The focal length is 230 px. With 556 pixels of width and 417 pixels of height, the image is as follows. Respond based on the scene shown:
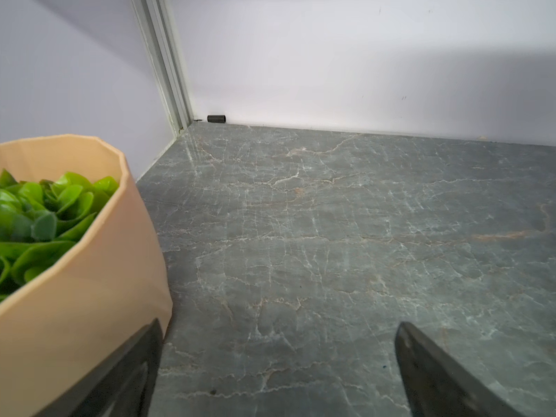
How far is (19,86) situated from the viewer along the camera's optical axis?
0.720ft

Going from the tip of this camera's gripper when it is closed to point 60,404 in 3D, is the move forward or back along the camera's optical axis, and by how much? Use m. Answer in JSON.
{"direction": "back", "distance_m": 0.037}

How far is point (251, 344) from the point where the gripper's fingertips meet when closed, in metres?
0.096

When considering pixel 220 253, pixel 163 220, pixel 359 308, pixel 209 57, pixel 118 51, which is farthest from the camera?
pixel 209 57

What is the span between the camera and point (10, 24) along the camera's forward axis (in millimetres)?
209

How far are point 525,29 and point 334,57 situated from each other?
244mm

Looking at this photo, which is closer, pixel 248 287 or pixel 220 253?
pixel 248 287

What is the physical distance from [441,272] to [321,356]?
0.434ft

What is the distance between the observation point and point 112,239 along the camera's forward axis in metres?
0.104

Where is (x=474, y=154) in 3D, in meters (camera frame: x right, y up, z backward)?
(0.281, 0.073, -0.342)

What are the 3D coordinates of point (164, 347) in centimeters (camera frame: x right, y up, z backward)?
(-8.6, -9.8, -17.6)

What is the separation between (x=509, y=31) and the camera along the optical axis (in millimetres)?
317

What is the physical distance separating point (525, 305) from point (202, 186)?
13.14 inches

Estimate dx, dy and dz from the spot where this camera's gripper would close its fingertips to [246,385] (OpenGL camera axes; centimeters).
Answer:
(-1.8, -6.3, -6.5)

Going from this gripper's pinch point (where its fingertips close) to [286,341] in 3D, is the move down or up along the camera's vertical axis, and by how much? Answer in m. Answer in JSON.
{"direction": "down", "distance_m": 0.044}

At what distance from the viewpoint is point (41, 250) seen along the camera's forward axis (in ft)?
0.293

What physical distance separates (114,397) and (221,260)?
0.158 metres

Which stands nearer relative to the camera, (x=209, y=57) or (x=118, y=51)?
(x=118, y=51)

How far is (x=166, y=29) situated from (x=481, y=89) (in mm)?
502

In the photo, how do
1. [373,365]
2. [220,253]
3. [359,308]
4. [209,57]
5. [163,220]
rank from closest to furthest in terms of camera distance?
[373,365], [359,308], [220,253], [163,220], [209,57]

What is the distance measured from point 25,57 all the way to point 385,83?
453 mm

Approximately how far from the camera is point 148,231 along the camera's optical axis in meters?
0.141

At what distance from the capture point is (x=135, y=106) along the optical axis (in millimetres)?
358

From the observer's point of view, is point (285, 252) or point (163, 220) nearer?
point (285, 252)

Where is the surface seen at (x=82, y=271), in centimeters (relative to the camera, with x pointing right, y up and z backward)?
(-7.7, -2.3, -9.1)

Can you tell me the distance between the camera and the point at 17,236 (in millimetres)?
96

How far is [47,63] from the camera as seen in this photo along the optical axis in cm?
24.0
